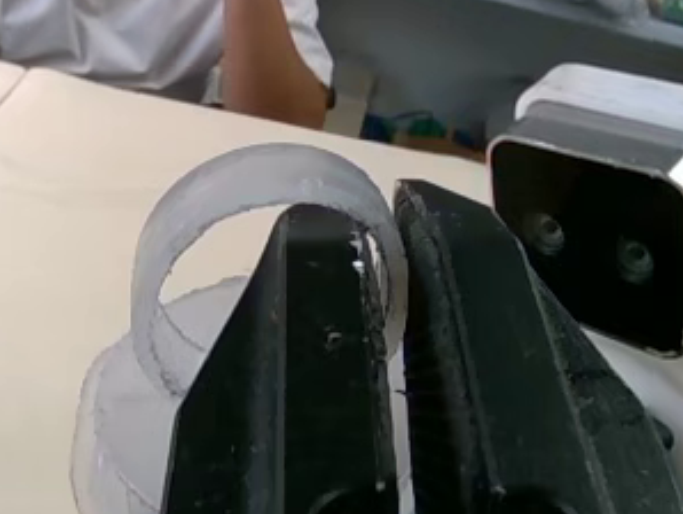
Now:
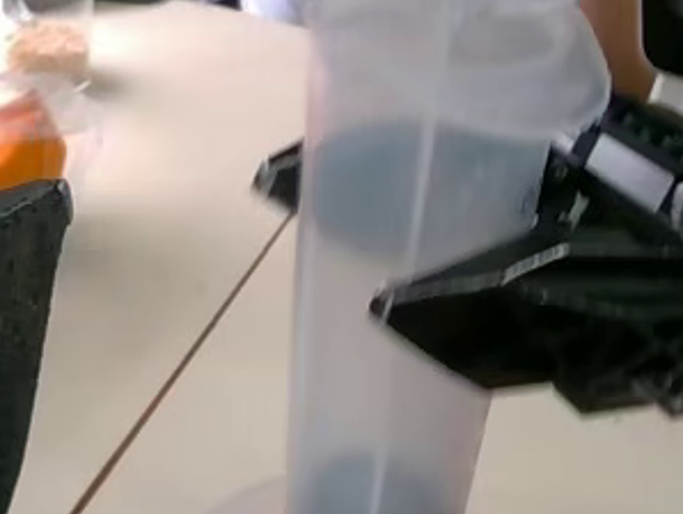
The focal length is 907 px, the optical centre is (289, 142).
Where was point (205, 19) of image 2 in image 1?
out of view
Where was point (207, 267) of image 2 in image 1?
out of view
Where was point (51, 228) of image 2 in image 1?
on the gripper
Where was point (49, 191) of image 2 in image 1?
on the gripper
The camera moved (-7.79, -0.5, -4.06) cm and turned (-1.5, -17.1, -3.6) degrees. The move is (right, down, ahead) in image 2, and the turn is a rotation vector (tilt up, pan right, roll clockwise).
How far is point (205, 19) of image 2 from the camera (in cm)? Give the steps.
Same point in image 1: out of view, so can't triangulate
Depth by eye ≈ 75.6 cm
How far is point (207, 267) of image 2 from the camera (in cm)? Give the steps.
Same point in image 1: out of view, so can't triangulate
Depth by eye ≈ 45.1 cm
